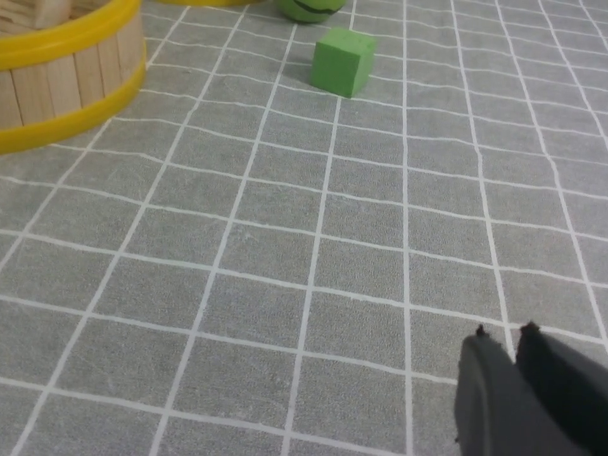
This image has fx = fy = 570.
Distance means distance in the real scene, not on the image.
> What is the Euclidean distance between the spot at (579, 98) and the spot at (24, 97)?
41.7 centimeters.
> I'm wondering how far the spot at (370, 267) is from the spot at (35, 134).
21.4 centimeters.
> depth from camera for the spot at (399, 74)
47.8 centimeters.
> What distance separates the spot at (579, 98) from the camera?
48.4 centimeters.
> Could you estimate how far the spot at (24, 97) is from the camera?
32.2 centimeters.
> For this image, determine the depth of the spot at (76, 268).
27.6 centimeters.
